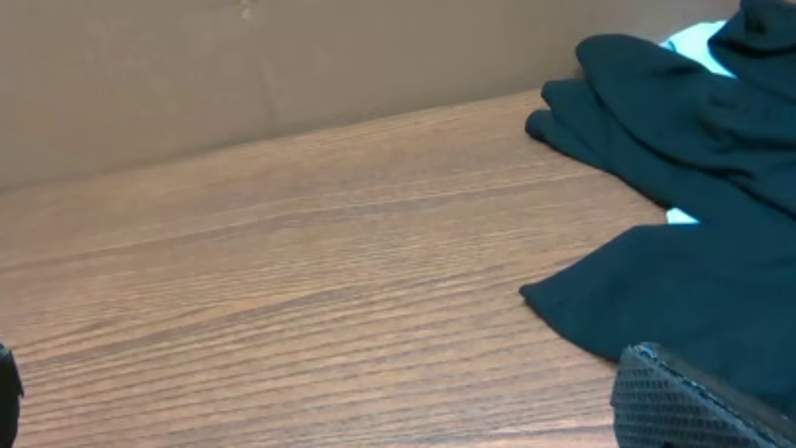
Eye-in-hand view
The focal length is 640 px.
The lateral shift required before the jaws line up with the black fabric at [789, 293] is 23 cm to the right.
Measured along the approach axis, the fingertips are short of the black fabric at [789, 293] by 18 cm.
